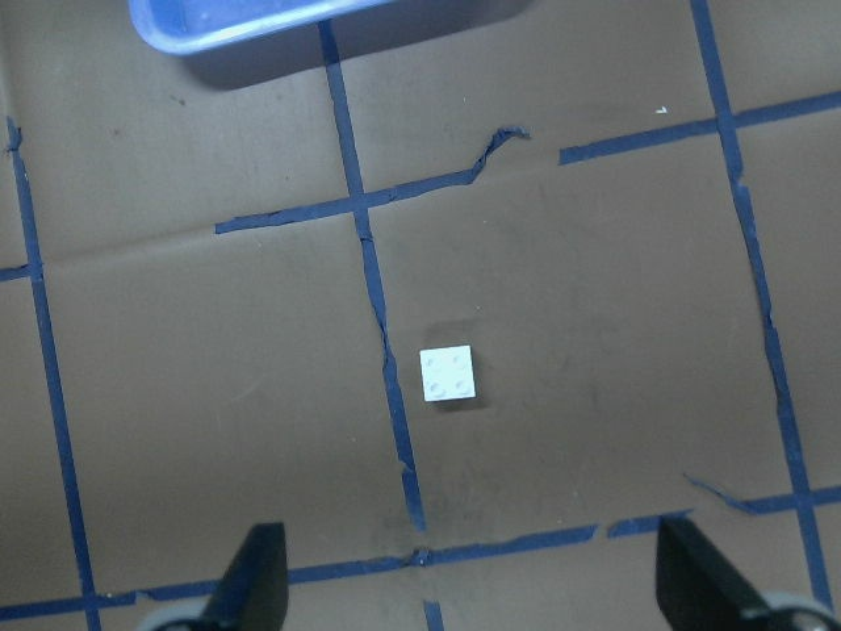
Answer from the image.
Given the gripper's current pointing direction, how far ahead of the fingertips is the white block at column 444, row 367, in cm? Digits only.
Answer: 22.0
